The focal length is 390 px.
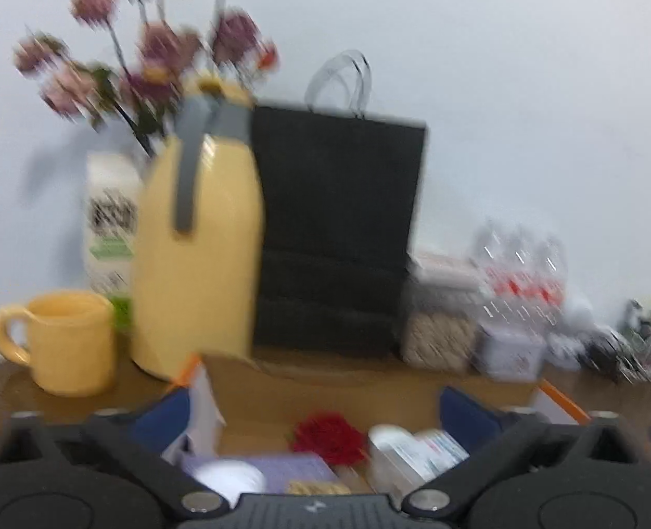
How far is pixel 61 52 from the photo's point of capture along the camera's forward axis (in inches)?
15.97

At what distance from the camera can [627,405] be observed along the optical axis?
439mm

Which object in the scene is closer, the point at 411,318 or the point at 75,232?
the point at 411,318

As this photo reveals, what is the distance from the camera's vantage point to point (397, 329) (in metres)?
0.541

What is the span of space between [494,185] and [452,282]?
0.242 m

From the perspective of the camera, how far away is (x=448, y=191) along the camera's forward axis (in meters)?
0.608

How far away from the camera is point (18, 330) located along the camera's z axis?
14.66 inches

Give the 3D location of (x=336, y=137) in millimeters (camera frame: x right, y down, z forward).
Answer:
(15, -167, 491)

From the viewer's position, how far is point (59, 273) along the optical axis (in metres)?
0.607

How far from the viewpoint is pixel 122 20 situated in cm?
53.2

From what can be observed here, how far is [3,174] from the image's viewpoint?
0.571m

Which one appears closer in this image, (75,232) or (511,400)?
(511,400)

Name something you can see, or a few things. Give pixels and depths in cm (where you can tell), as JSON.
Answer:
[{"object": "purple packet", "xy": [267, 467]}, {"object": "yellow mug", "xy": [66, 340], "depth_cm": 28.9}, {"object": "white packet", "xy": [415, 452], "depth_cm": 24.2}, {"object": "open cardboard box", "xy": [345, 387], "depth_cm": 31.0}, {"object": "red crocheted flower", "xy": [327, 436], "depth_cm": 27.5}]

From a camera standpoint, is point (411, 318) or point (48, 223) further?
point (48, 223)

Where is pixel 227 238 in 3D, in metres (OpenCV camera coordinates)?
(-0.095, -0.026, 0.370)

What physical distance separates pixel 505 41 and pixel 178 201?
2.036 ft

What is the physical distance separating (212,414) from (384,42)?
591 millimetres

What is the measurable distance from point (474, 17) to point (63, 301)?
0.752m
